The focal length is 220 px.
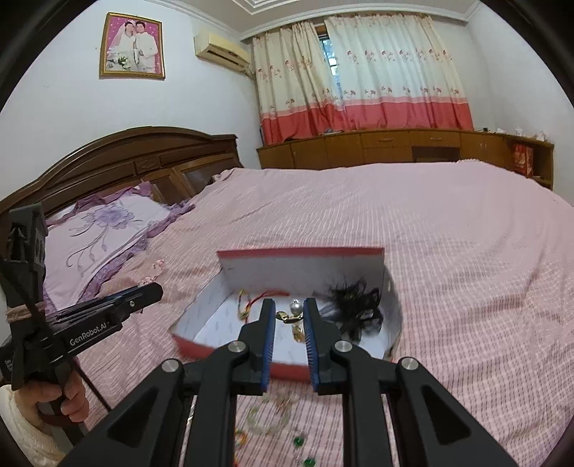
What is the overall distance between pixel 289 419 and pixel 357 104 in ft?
8.875

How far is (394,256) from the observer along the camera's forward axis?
378 mm

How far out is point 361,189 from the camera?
795 mm

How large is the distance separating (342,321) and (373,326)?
0.045m

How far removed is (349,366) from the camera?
0.064m

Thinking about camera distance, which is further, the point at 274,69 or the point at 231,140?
the point at 274,69

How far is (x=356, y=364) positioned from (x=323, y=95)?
260.2 centimetres

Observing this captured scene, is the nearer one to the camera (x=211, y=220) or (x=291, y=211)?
(x=291, y=211)

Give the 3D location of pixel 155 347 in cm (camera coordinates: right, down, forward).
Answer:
(-20.6, 15.3, 27.4)

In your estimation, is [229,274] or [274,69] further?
[274,69]

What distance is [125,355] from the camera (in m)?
0.260

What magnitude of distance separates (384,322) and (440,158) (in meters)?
2.306

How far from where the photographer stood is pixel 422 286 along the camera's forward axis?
0.944 ft

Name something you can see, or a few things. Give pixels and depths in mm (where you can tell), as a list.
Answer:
- purple pillow (104, 230): 609 mm
- pale green bead bracelet (269, 417)

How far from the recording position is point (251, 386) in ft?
0.200

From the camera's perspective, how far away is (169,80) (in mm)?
1088

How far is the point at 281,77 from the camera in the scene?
2.009 meters

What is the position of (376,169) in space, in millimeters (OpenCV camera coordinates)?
(455, -410, 1013)
